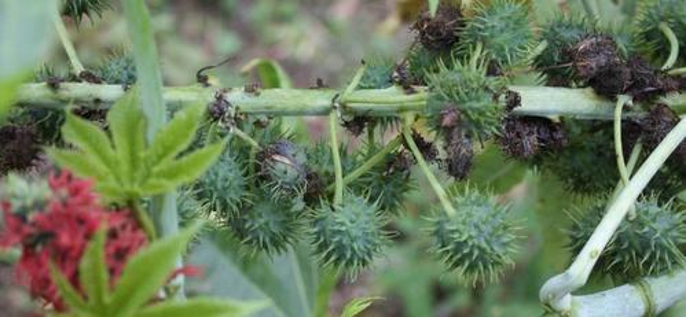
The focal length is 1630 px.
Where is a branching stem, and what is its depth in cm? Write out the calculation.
Pixel: (428, 170)
Opposite edges: (403, 125), (452, 216)
Size in pixels = sqrt((452 - 403)**2 + (216 - 125)**2) = 103 px
Actual size ~ 2.9 cm
Depth = focal length * actual size / size in pixels = 1630 * 2.9 / 103 = 45.9 cm
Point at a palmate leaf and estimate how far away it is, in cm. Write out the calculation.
Pixel: (132, 153)
Opposite edges: (47, 151), (220, 151)
Size in pixels = 220 - 47 = 173 px
Actual size ~ 4.0 cm
Depth = focal length * actual size / size in pixels = 1630 * 4.0 / 173 = 37.7 cm
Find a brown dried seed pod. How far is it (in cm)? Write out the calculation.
Pixel: (531, 136)
Opposite edges: (498, 137), (565, 136)
Size in pixels = sqrt((565 - 498)**2 + (137 - 136)**2) = 67 px
Actual size ~ 2.0 cm
Depth = focal length * actual size / size in pixels = 1630 * 2.0 / 67 = 48.7 cm
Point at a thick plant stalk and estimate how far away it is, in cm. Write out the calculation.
Pixel: (319, 99)
Opposite edges: (17, 99), (682, 99)
Size in pixels = 682 - 17 = 665 px
Actual size ~ 19.0 cm
Depth = focal length * actual size / size in pixels = 1630 * 19.0 / 665 = 46.6 cm
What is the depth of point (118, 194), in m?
0.376
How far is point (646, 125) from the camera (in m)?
0.485
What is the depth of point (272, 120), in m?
0.480
